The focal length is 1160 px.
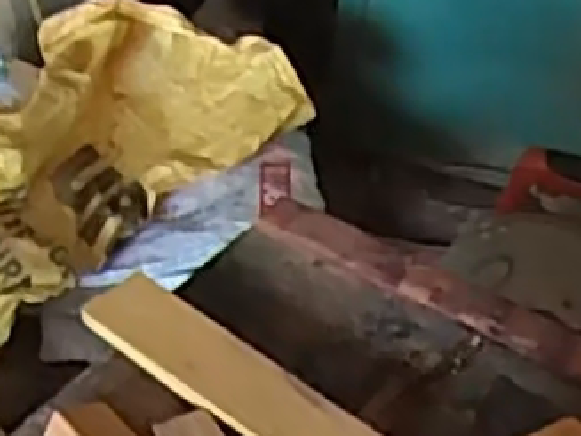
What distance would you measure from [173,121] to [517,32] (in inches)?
21.03

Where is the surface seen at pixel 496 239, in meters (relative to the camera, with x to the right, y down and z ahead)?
(0.229, 0.023, 1.307)

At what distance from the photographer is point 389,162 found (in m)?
1.86

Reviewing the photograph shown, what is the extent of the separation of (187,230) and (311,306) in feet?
1.88

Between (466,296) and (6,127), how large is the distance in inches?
25.03

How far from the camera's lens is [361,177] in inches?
74.12

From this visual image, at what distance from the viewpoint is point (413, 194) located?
1.86 m

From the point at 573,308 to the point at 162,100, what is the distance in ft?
1.92

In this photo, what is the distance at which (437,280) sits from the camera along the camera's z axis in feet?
2.69

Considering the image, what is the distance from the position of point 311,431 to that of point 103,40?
0.89 metres

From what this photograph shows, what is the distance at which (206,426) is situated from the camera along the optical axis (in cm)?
71.4

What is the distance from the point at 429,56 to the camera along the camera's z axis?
1768mm

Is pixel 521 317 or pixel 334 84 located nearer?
pixel 521 317

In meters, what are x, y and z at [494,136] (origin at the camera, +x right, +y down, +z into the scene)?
(0.313, -0.126, 1.795)

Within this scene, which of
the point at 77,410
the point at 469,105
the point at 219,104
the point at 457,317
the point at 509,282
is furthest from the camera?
the point at 469,105

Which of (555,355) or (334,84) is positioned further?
(334,84)

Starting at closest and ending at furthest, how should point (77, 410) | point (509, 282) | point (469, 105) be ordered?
point (77, 410), point (509, 282), point (469, 105)

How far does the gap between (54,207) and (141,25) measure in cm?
30.4

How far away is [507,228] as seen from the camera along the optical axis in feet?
4.27

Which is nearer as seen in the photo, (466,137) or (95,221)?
(95,221)

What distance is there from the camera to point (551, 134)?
1.76 meters

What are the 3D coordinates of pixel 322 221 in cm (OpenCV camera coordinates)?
(2.3, 0.3, 85.8)

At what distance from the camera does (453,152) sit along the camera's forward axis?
1.83m
